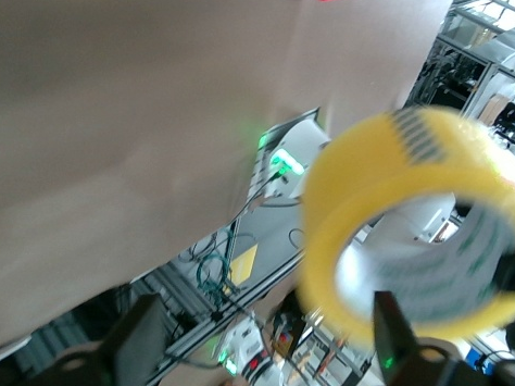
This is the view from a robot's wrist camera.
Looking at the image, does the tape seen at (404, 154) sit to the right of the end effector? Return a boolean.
true
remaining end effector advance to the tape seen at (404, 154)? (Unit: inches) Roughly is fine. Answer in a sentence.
The remaining forward travel before the fingers are even with the tape seen at (404, 154) is 4 inches.
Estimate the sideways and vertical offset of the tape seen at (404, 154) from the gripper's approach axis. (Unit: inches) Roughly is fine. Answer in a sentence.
Aligning the claw with the tape seen at (404, 154) in gripper coordinates takes 3 inches to the right and 2 inches up.
